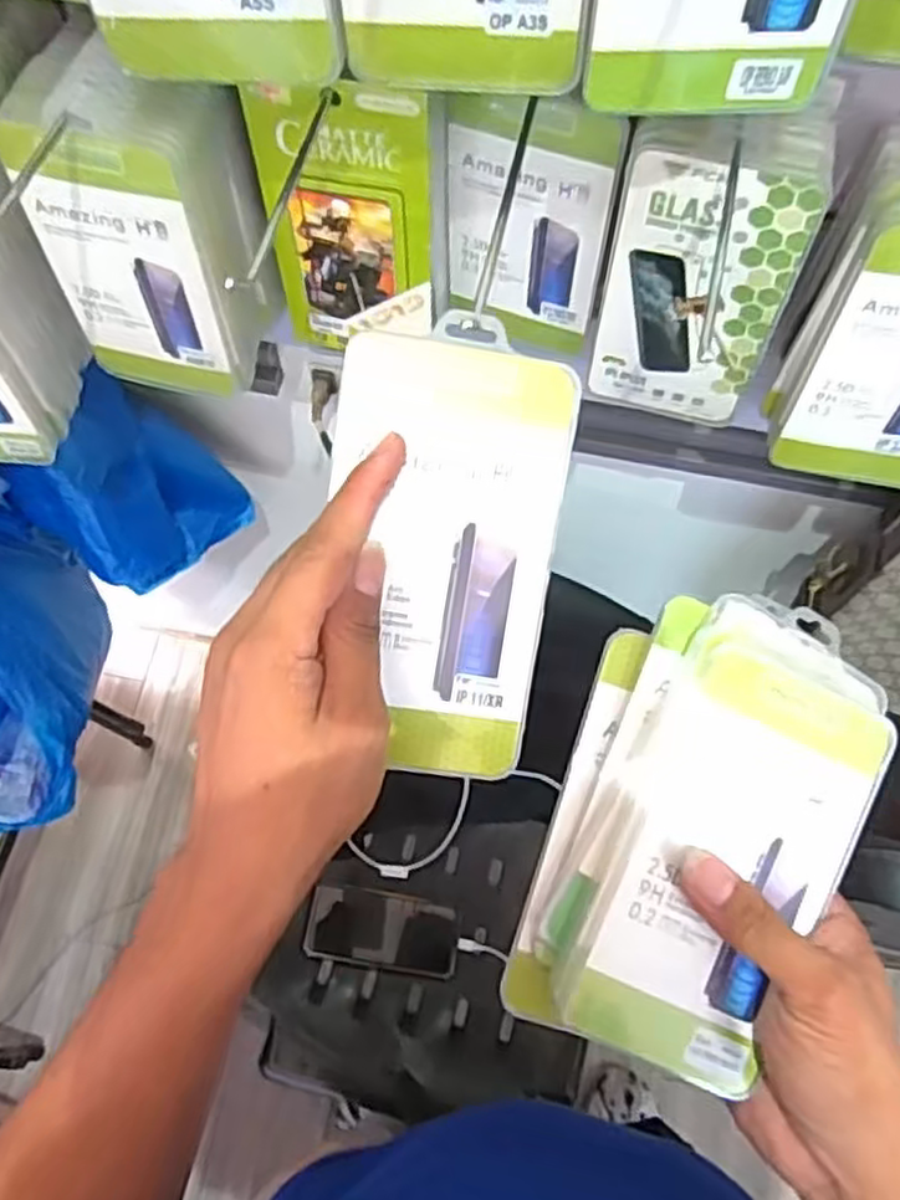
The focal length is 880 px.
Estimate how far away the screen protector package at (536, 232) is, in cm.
47.3
